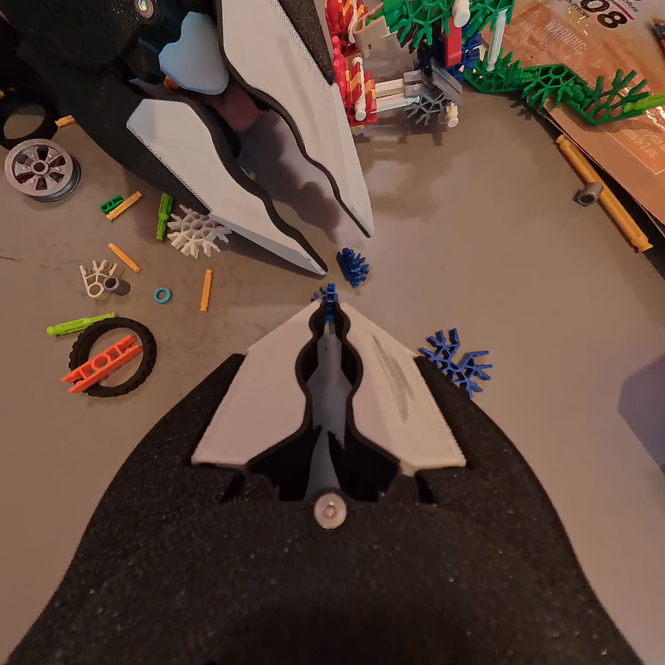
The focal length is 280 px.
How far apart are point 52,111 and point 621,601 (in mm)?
434

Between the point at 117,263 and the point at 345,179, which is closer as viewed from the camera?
the point at 345,179

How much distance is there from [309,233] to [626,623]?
0.249m

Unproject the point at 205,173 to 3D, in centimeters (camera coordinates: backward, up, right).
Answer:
(-11.9, 6.8, -5.4)

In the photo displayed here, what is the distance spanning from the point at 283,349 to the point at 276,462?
4.1 centimetres

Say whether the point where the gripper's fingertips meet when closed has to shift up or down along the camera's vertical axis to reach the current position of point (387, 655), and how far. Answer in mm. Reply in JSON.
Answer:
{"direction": "down", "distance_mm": 57}

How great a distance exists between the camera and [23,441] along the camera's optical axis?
0.152 meters

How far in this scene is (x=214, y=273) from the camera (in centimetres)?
17.0

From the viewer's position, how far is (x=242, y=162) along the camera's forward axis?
0.186 m

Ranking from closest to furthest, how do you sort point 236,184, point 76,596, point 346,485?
point 76,596
point 236,184
point 346,485

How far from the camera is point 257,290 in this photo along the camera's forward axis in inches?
6.58

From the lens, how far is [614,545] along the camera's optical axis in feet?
0.439

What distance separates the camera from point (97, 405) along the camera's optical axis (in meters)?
0.155

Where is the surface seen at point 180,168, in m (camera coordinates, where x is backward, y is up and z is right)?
(-0.118, 0.069, -0.064)

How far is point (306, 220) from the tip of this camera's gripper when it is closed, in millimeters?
63

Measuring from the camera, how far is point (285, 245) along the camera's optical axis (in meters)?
0.139

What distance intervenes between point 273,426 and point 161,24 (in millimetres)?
143

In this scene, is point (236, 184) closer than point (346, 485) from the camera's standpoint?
Yes

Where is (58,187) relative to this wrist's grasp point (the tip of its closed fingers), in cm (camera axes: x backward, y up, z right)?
(-2.6, 7.8, -17.6)

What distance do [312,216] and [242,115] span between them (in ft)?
0.202

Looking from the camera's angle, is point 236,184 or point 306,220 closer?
point 236,184

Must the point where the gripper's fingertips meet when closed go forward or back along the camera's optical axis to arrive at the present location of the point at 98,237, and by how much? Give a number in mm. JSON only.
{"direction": "forward", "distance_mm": 25}

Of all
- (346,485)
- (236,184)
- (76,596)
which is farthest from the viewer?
(346,485)

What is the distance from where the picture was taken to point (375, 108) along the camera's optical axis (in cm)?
16.1

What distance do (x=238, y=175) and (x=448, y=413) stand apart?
13.2 cm

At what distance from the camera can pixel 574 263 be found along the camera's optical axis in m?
0.164

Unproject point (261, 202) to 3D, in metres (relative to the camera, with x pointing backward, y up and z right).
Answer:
(-0.127, 0.060, -0.033)
